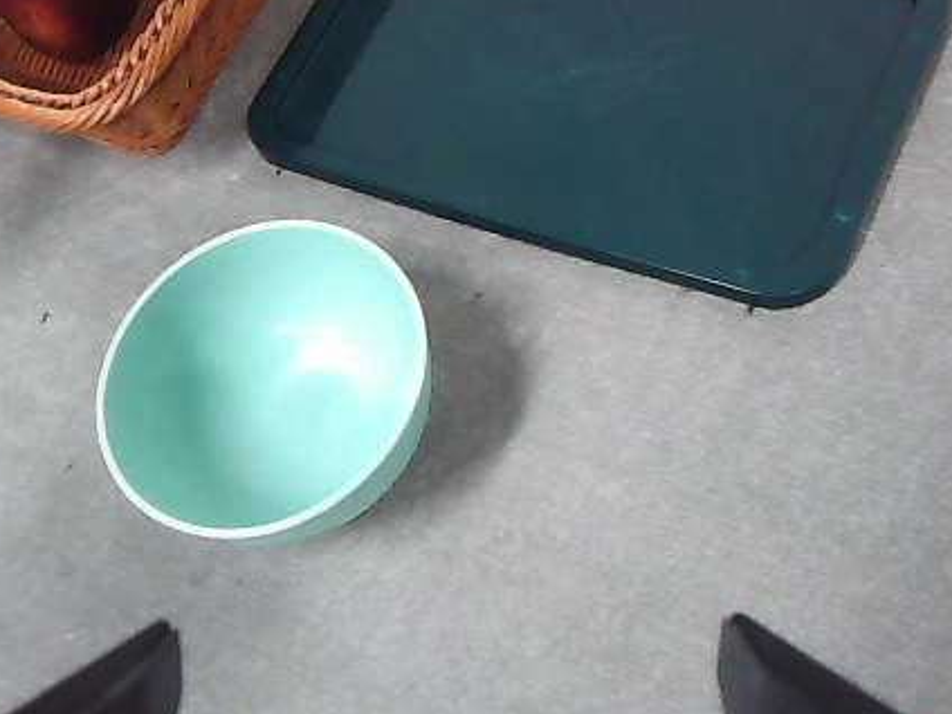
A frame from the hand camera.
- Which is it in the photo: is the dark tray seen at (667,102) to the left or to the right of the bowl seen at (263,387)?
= right
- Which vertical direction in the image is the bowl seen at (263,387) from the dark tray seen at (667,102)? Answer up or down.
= down
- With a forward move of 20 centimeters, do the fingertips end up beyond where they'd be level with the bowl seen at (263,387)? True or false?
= false
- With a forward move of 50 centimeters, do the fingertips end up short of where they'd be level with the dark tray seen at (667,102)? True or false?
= false
